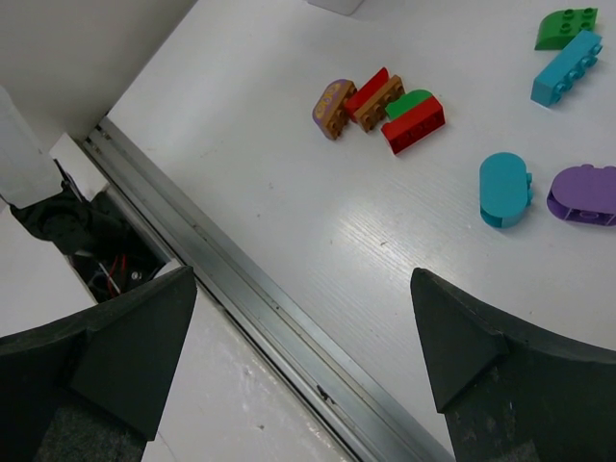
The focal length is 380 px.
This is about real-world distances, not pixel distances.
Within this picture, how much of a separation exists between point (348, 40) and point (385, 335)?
0.377m

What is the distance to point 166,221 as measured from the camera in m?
0.536

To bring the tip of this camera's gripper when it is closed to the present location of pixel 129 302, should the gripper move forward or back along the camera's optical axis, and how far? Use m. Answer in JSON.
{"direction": "back", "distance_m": 0.045}

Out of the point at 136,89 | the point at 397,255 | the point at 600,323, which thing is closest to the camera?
the point at 600,323

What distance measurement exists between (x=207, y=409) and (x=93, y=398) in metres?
0.367

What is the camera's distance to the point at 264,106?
1.707ft

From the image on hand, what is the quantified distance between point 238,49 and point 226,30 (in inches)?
2.27

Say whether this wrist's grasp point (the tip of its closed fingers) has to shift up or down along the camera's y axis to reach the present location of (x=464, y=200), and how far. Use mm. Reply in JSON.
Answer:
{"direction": "up", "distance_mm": 46}

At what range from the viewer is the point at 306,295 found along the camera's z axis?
16.09 inches

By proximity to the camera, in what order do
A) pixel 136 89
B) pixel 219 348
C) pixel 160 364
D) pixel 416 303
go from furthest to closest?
pixel 136 89, pixel 219 348, pixel 416 303, pixel 160 364

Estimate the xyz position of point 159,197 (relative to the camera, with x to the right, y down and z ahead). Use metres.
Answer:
(-0.232, -0.045, 0.557)

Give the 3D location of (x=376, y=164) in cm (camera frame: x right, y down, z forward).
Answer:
(6.8, -7.2, 42.5)

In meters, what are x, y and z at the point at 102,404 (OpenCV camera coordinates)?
(-0.050, 0.041, 0.087)

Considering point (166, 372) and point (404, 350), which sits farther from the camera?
point (404, 350)

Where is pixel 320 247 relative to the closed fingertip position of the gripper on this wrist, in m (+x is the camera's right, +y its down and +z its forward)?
(0.010, 0.003, 0.271)

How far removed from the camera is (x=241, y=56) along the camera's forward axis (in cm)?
57.3

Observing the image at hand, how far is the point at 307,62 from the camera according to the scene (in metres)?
0.514

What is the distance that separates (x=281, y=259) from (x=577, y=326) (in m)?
0.288

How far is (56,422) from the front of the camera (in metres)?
0.072

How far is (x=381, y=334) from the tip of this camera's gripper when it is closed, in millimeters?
241

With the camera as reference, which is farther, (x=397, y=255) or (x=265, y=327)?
(x=265, y=327)

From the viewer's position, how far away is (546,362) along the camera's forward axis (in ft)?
0.202

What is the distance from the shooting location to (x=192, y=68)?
61.1cm

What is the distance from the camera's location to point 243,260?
18.10 inches

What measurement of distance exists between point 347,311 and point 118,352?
1.009 ft

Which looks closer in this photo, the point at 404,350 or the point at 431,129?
the point at 404,350

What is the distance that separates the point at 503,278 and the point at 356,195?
0.560ft
